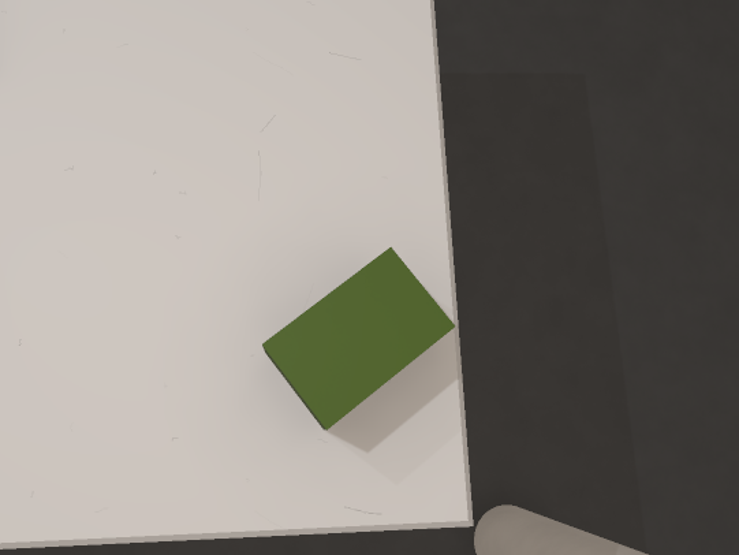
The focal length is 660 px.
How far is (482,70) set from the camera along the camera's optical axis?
39.71 inches

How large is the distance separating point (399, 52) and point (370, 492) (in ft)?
0.494

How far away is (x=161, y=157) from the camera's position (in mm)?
219

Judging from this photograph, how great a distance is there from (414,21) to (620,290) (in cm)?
79.9

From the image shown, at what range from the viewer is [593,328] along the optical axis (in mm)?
938

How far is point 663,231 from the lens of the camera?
982mm

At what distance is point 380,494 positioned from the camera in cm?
20.3

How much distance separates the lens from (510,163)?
3.214 feet

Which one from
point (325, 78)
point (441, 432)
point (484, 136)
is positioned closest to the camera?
point (441, 432)

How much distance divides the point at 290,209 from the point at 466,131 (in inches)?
31.72

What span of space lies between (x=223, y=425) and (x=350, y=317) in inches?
2.11

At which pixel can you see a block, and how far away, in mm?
[357, 338], 189 mm

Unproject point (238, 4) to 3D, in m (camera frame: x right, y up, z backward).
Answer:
(-0.047, 0.098, -0.234)

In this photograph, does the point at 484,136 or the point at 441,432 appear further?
the point at 484,136

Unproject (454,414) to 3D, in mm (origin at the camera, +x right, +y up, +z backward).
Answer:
(27, -43, -211)

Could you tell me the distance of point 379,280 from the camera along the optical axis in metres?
0.193

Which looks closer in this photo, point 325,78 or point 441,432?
point 441,432

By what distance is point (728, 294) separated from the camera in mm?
971
